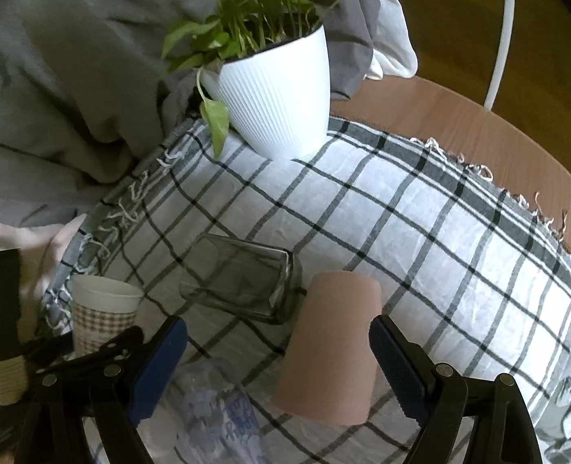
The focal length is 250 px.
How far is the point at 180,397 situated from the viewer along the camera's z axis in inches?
5.66

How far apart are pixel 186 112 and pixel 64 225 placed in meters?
0.286

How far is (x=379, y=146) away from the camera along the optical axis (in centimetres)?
28.4

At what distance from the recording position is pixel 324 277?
18.2cm

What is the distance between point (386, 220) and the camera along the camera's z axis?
24.4 cm

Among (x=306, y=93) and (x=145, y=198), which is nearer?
(x=306, y=93)

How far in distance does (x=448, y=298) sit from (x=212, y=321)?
23.7cm

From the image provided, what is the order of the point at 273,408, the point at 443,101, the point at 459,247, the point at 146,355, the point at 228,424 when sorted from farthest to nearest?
1. the point at 443,101
2. the point at 459,247
3. the point at 273,408
4. the point at 228,424
5. the point at 146,355

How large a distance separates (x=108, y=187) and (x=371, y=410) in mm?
440

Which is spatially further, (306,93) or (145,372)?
(306,93)

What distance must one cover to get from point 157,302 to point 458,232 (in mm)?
349

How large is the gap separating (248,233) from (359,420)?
214mm

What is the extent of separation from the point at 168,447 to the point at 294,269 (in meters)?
0.234

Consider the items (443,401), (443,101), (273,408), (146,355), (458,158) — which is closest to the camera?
(443,401)

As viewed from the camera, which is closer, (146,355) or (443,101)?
(146,355)

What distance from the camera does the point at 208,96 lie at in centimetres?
22.7

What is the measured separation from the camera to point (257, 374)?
20.7cm

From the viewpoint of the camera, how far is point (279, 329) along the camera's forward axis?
223 mm

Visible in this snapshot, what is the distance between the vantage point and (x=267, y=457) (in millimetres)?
144

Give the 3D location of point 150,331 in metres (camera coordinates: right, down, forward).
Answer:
(-0.160, 0.116, 0.251)

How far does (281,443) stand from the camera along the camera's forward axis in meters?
0.171

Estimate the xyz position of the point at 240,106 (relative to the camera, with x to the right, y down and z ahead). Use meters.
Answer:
(-0.042, -0.123, 0.220)

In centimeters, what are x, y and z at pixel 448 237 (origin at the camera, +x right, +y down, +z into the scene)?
(16.7, 0.3, 21.9)
